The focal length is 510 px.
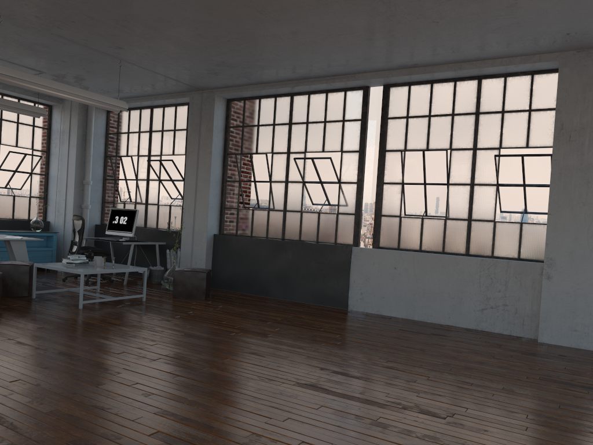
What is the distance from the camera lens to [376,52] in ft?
20.1

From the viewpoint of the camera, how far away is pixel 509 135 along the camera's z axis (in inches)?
248

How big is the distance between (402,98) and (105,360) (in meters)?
5.08

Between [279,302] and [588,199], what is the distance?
4170 millimetres

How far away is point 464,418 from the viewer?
326cm

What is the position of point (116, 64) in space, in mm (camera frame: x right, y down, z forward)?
(-2562, -2453, 7292)

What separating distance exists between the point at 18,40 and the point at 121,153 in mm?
3551

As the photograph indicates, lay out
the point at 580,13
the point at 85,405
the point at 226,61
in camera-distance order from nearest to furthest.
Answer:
the point at 85,405
the point at 580,13
the point at 226,61

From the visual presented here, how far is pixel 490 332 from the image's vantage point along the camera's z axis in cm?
619

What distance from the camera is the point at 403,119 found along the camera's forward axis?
7012 millimetres

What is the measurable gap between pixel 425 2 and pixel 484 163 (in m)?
2.43

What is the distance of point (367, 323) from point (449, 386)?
95.2 inches

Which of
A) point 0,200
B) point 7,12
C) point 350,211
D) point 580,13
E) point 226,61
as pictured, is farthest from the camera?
point 0,200

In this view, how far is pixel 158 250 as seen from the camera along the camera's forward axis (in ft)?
29.2

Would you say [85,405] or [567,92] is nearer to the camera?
[85,405]

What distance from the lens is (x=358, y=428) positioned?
9.77 ft

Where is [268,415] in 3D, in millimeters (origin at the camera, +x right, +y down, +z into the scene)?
(-165, 1074, 3084)

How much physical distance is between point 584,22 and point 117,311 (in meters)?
5.78

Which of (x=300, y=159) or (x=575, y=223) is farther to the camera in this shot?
(x=300, y=159)

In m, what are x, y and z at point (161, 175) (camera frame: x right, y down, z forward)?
(-2.45, -1.11, 9.30)

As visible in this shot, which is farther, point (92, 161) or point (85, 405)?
point (92, 161)

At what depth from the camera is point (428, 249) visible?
268 inches

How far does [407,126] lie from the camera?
6.98 meters
